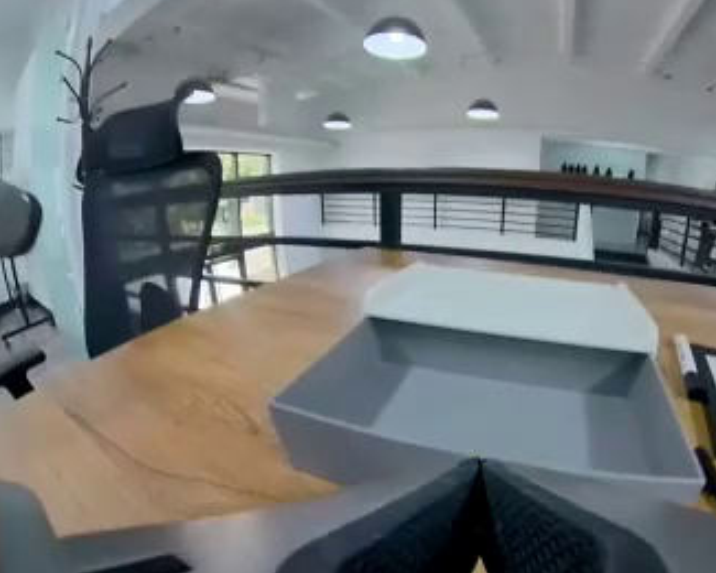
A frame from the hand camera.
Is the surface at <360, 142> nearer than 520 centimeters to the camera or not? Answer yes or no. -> No.
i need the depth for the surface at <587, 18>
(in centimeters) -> Roughly 311.6 centimeters.
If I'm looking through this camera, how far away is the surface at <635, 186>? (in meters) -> Roughly 0.604 meters.
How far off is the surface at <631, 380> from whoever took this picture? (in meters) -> Roughly 0.203 meters.
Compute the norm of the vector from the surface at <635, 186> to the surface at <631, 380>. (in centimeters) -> Roughly 68.6 centimeters.
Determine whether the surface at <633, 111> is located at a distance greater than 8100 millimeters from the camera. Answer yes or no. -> No.
